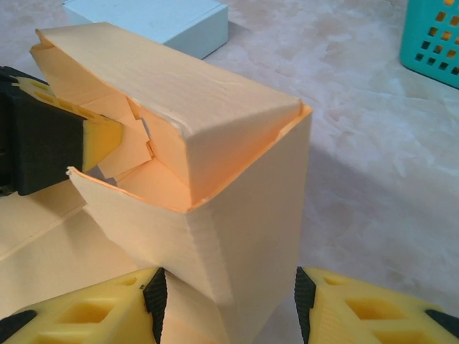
Vertical direction of the pale blue box near 191,26 from the yellow paper box near 204,206 in the frame: up
the depth move for the pale blue box near 191,26 to reach the yellow paper box near 204,206, relative to the camera, is closer
Horizontal direction the pale blue box near 191,26 must be moved in the image to align with the gripper: right.
